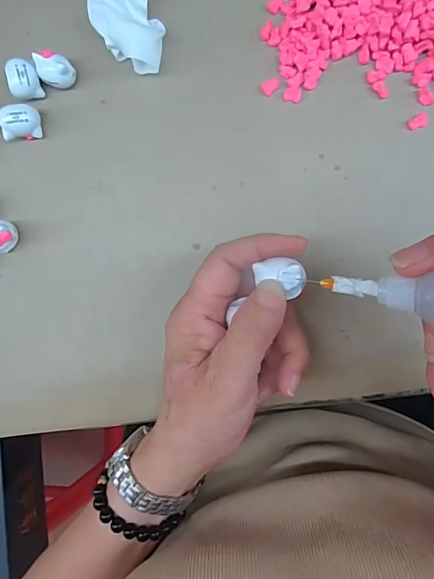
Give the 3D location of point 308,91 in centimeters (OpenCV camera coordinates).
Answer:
(6.1, -13.2, 26.3)

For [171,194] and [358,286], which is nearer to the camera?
[358,286]

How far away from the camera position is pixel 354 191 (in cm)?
26.2

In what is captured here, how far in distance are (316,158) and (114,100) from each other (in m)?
0.147

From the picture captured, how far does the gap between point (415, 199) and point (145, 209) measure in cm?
17.9

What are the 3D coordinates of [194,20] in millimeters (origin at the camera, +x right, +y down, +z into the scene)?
(-15, -186, 271)

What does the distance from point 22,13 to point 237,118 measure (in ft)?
0.572

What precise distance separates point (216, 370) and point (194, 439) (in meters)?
0.039

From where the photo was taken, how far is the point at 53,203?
0.285 metres

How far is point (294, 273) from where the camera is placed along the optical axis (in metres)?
0.200

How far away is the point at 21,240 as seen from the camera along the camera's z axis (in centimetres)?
28.6

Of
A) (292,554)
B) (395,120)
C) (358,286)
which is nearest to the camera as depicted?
(358,286)

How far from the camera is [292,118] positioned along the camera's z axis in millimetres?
265

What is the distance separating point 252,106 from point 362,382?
0.654 ft

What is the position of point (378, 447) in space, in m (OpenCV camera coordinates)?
(0.118, 0.114, 0.300)

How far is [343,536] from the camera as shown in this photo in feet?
0.732

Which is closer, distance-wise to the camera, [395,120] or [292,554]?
[292,554]

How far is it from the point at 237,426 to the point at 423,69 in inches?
9.77

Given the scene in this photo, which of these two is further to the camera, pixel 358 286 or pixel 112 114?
pixel 112 114

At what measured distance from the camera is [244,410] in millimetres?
207

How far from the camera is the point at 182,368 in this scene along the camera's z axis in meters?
0.207

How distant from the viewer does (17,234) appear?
278 mm

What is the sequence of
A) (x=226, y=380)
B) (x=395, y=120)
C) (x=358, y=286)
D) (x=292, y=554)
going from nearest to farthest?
(x=358, y=286), (x=226, y=380), (x=292, y=554), (x=395, y=120)
